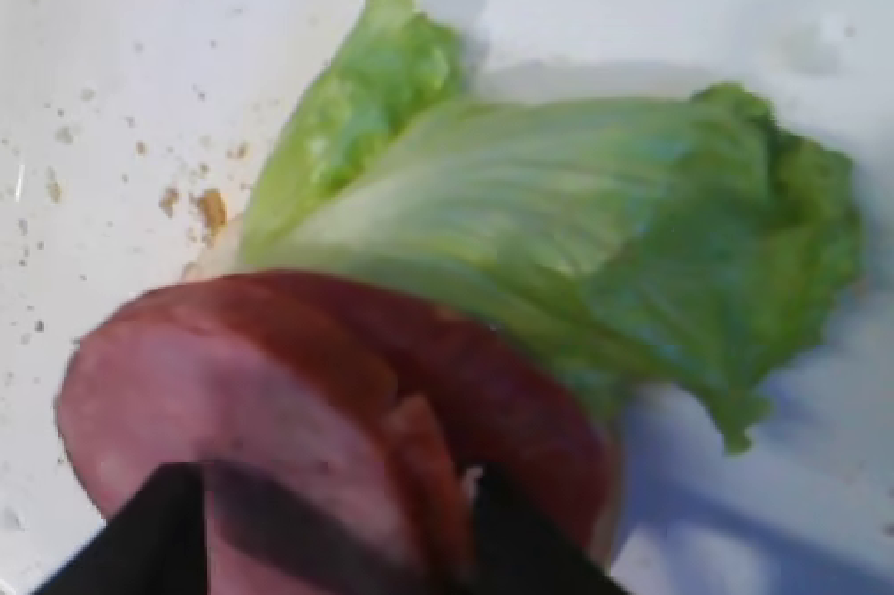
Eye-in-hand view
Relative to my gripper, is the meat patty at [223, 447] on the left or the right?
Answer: left
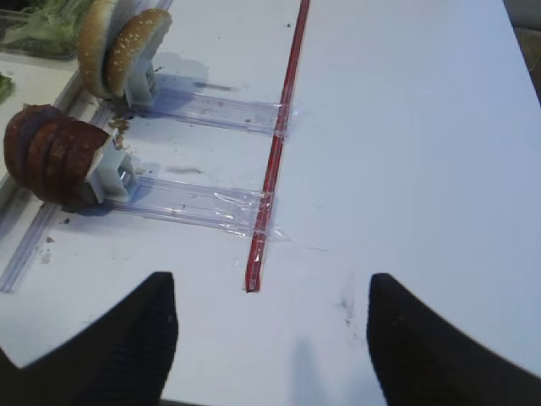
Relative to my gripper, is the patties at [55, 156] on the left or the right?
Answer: left
